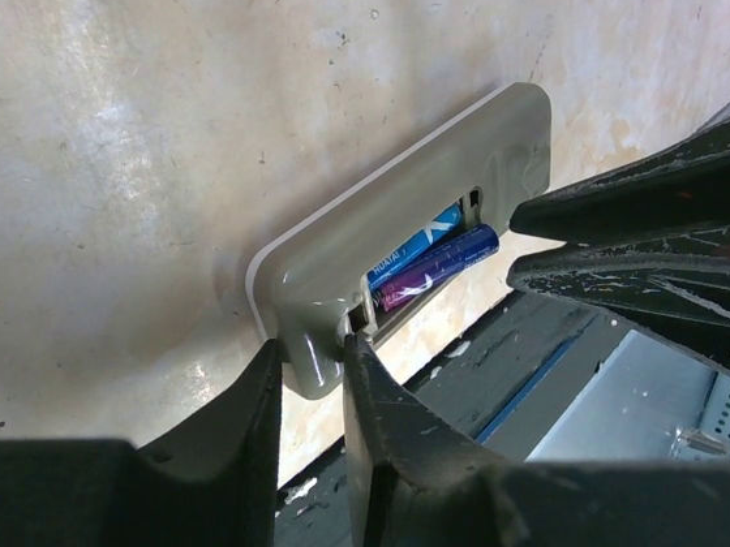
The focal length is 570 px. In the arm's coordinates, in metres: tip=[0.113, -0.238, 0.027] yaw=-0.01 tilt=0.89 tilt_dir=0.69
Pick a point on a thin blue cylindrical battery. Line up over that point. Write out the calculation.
Thin blue cylindrical battery: pixel (446, 220)
Where the gripper would land: (315, 349)
Offset right in the image: about 0.050 m
Offset up in the image: about 0.027 m
Image right, in the arm's axes = (cos(yaw), sin(yaw)) = (cos(-0.01), sin(-0.01)) = (1.000, -0.010)
Image up, in the arm's axes = (-sin(yaw), cos(yaw)) = (0.010, 1.000)
Move = offset right * image right + offset up * image up = 0.050 * (1.000, -0.010) + 0.027 * (0.010, 1.000) = (0.050, 0.026) m
Target = tip + move = (0.113, -0.238) + (0.050, 0.026) = (0.163, -0.212) m
Length of the move = sqrt(0.050^2 + 0.026^2) = 0.056 m
Lined up before the move (within 0.02 m)? 0.056 >= 0.02, so no
